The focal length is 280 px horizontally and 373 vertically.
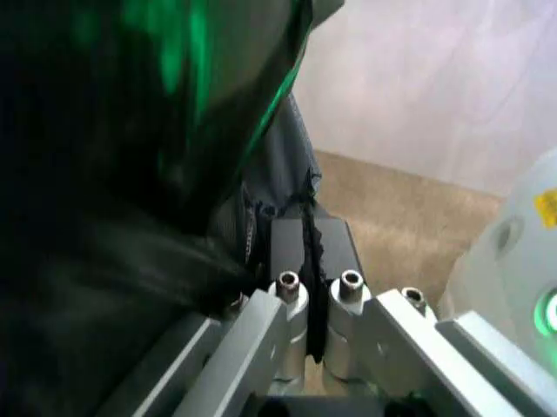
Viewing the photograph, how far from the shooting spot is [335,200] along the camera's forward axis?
0.570m
